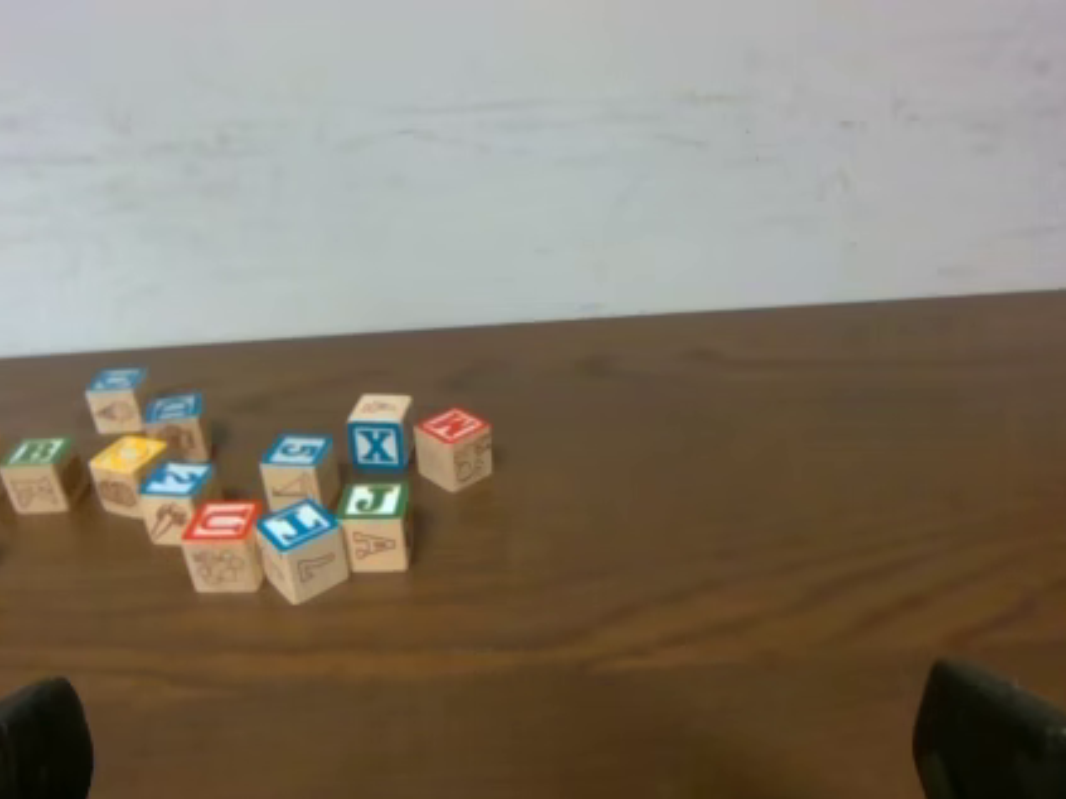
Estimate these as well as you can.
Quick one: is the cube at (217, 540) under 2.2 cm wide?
no
